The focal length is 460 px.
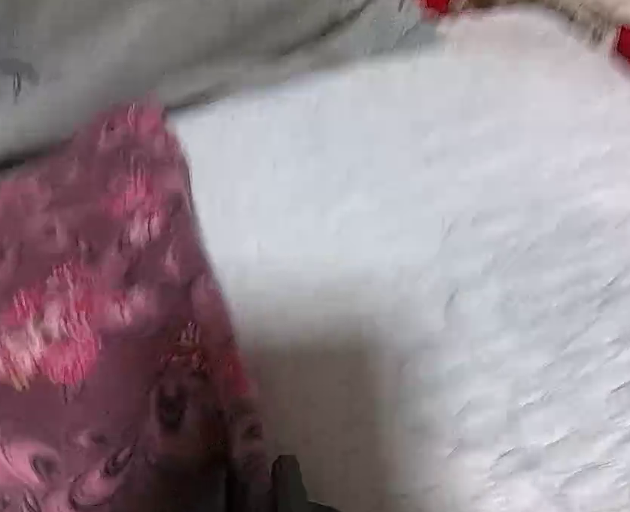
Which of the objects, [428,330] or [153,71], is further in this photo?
[153,71]

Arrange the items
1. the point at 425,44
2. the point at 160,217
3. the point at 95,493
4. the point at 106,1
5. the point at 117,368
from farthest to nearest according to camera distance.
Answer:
the point at 425,44 → the point at 106,1 → the point at 160,217 → the point at 117,368 → the point at 95,493

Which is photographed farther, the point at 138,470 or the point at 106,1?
the point at 106,1

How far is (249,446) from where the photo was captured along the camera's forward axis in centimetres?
12.2

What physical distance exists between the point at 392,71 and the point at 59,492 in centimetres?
27.5

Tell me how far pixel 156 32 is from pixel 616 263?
270mm

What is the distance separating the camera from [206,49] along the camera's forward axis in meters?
0.270

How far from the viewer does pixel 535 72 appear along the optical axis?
24.8cm

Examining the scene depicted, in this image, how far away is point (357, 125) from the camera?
0.235 metres

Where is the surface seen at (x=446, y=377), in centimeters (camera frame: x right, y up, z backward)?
(4.1, -3.5, -13.3)

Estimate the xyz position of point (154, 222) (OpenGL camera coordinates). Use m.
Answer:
(-0.069, 0.016, -0.193)

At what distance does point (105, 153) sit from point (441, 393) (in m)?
0.206

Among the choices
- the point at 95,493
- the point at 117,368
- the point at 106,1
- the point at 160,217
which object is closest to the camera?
the point at 95,493

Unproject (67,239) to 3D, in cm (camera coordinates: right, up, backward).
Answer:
(-11.1, 1.1, -18.9)

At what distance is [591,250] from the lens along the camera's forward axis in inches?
5.94

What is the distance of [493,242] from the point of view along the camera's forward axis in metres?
0.164

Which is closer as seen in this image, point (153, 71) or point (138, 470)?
point (138, 470)

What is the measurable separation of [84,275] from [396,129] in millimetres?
161

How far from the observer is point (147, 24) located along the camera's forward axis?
0.251 m

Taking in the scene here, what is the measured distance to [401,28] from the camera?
0.285 m

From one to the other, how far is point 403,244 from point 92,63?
22.5 cm

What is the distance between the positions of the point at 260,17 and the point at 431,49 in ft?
0.367

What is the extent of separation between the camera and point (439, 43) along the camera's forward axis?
291mm
